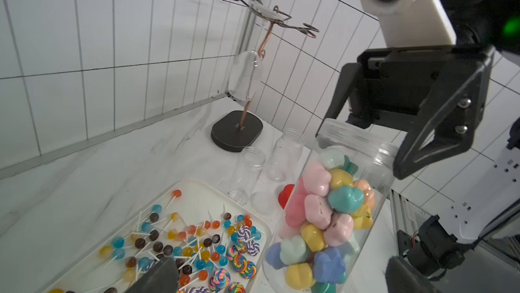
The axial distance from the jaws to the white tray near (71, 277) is 11.1 cm.
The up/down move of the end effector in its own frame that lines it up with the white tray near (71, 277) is 17.6 cm down.
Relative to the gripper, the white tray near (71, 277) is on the left.
